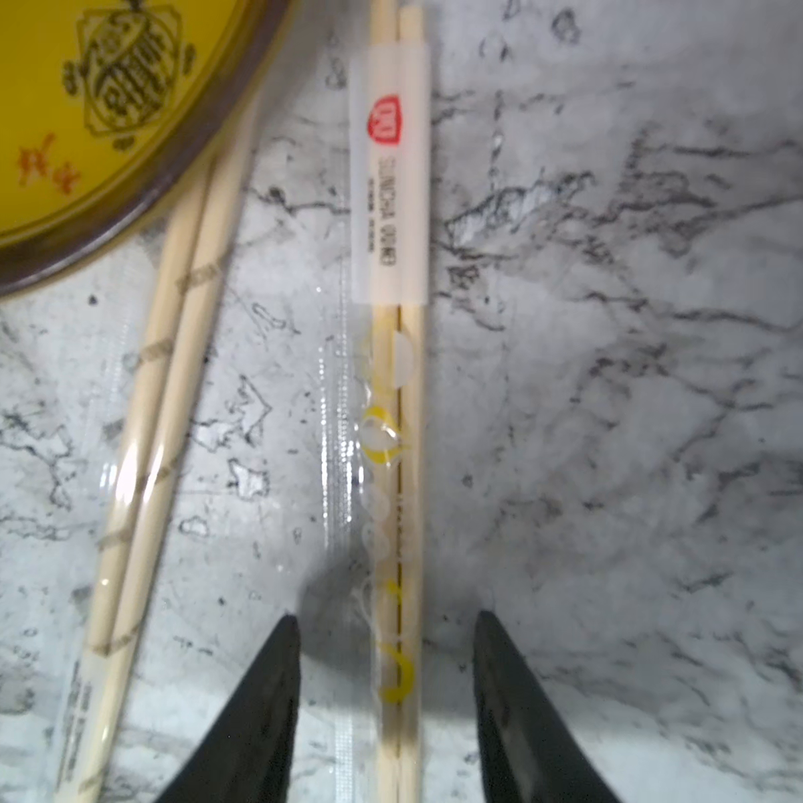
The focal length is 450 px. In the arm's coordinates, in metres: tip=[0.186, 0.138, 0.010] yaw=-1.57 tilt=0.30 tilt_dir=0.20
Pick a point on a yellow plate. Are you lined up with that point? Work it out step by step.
Yellow plate: at (11, 124)
Spot straight below the gripper: (389, 642)
Gap right in the picture ~ -0.066 m
Gap up in the picture ~ 0.095 m
Picture right, in the arm's axes = (cos(yaw), sin(yaw)) = (cos(-1.57), sin(-1.57)) = (0.001, -1.000)
Picture up, in the arm's axes = (-sin(yaw), cos(yaw)) = (1.000, 0.001)
Move = gap right * picture right + gap up * picture up = -0.066 * (0.001, -1.000) + 0.095 * (1.000, 0.001) = (0.095, 0.066) m
Goal = tip + move = (0.186, 0.138) + (0.095, 0.066) = (0.281, 0.204) m
Length of the move = sqrt(0.095**2 + 0.066**2) = 0.116 m
Lined up (within 0.02 m)? 0.116 >= 0.02, so no
